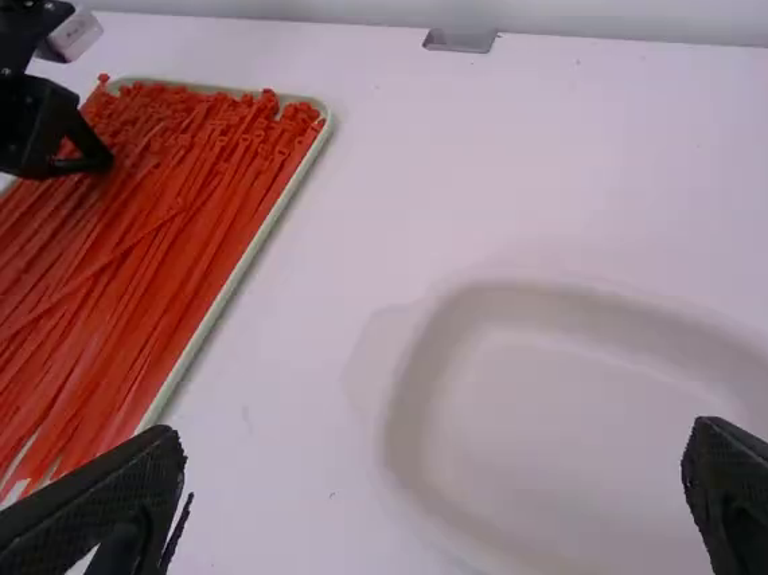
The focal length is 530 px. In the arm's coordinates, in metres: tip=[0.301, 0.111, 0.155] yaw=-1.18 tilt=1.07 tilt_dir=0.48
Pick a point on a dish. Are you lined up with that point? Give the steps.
Dish: at (444, 320)
Spot straight below the gripper: (499, 551)
Gap right in the picture ≈ -0.021 m
Gap up in the picture ≈ 0.112 m
Picture right, in the arm's axes = (cos(yaw), sin(yaw)) = (cos(-1.18), sin(-1.18)) = (0.381, -0.925)
Picture up, in the arm's axes = (-sin(yaw), cos(yaw)) = (0.925, 0.381)
Move = gap right × picture right + gap up × picture up = -0.021 × (0.381, -0.925) + 0.112 × (0.925, 0.381) = (0.096, 0.062) m
Target = tip + move = (0.301, 0.111) + (0.096, 0.062) = (0.397, 0.173) m
Length of the move = √(0.096² + 0.062²) = 0.114 m
Lined up (within 0.02 m)? 0.114 ≥ 0.02, so no
